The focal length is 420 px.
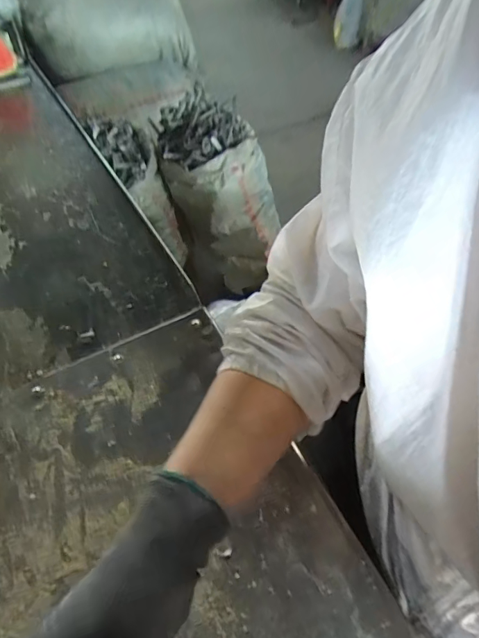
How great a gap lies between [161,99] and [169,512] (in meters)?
1.542

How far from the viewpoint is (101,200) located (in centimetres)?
66.9

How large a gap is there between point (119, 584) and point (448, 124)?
0.255 m

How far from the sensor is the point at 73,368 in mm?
462

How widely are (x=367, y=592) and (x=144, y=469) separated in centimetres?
20.1

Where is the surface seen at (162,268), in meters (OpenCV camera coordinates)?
(-0.101, -0.066, 0.554)

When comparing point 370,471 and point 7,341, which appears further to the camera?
point 7,341

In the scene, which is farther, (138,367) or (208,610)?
(138,367)

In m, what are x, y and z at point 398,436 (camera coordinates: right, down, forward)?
(0.082, 0.061, 0.219)

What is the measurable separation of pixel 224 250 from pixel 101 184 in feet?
2.175

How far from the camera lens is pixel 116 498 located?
0.363 meters

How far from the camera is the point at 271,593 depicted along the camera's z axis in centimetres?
30.9

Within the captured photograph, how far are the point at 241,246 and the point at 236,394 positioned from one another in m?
1.094

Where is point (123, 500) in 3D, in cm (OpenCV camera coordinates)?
(-9.8, 15.4, 35.9)

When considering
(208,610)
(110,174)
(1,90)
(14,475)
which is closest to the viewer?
(208,610)

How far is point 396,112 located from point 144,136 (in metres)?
1.125

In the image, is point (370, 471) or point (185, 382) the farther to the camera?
point (185, 382)

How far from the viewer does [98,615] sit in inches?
7.89

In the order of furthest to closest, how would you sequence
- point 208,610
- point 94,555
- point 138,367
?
1. point 138,367
2. point 94,555
3. point 208,610

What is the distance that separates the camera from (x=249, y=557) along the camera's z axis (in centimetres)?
32.6

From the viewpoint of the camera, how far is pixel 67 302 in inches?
21.13

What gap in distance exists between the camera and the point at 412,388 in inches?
7.91

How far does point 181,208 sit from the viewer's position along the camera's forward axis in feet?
3.881
